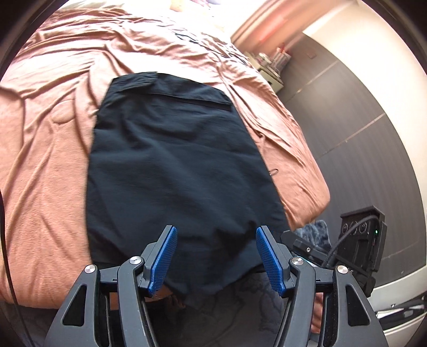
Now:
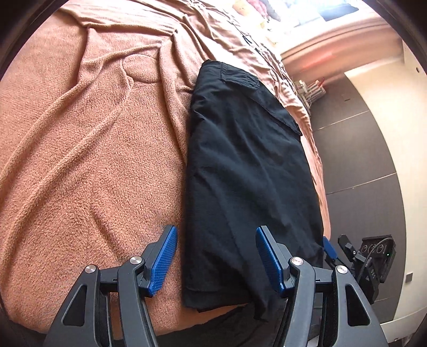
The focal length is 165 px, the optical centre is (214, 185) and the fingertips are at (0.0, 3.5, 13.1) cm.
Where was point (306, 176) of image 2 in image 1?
[237, 144]
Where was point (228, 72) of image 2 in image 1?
[126, 81]
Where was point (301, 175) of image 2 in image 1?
[227, 144]
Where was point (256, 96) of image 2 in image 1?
[156, 89]
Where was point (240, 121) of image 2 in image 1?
[133, 118]
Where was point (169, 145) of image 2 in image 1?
[84, 160]
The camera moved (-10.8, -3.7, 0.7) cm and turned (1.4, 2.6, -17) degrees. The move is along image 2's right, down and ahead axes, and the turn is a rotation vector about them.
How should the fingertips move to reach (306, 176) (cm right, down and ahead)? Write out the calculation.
Same point in image 1: (237, 144)
Lens distortion: too large to triangulate
Estimated depth ≈ 25.5 cm
Right of the camera ≈ 16.2 cm
Down from the camera ≈ -1.5 cm
Offset = (right, down, depth) − fingertips = (16.2, -1.5, 25.5) − (0.0, 3.5, 13.1) = (16.2, -5.0, 12.4) cm
Would closing now pinch that exact spot? no
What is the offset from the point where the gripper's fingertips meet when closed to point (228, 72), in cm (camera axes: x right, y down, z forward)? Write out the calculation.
Same point in image 1: (126, 81)
Lens distortion: too large to triangulate
Estimated depth ≈ 20.6 cm
Right of the camera ≈ 2.1 cm
Down from the camera ≈ -17.1 cm
Offset = (right, down, depth) − fingertips = (2.1, -17.1, 20.6) − (0.0, 3.5, 13.1) = (2.1, -20.6, 7.5) cm
Would closing now pinch that exact spot? no
